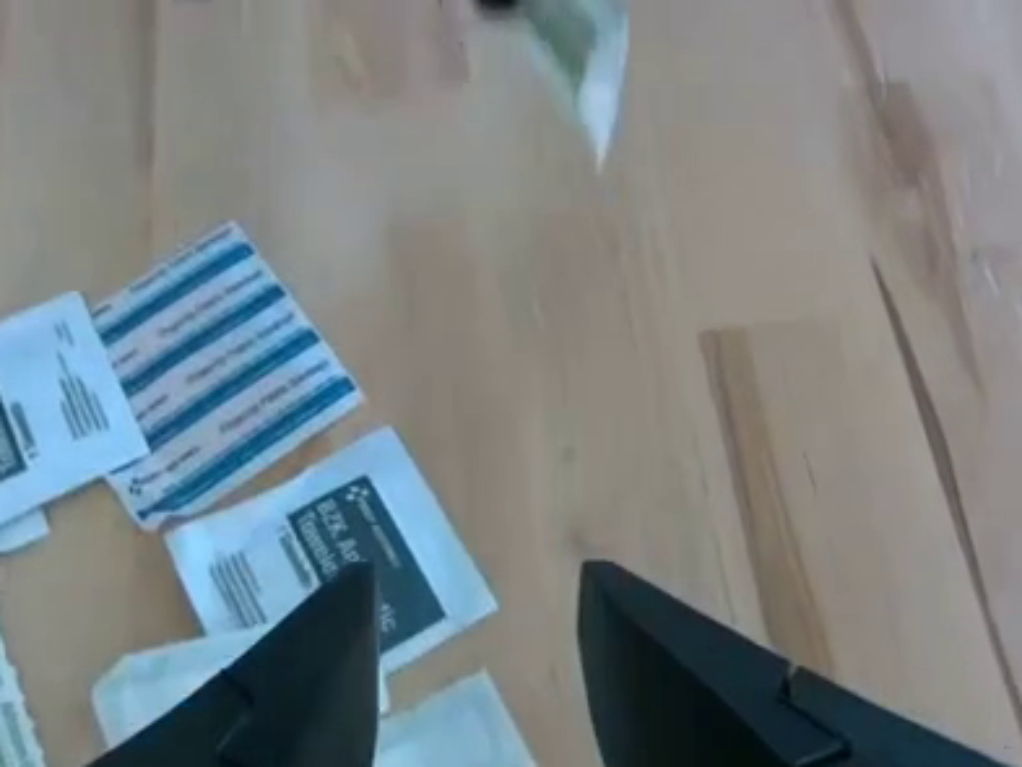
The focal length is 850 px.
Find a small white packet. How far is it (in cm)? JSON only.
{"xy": [354, 510], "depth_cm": 18.6}
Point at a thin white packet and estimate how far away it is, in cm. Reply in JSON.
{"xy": [240, 386], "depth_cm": 19.9}
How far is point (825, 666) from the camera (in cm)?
16.9
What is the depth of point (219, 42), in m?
0.237
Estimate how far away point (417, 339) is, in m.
0.201
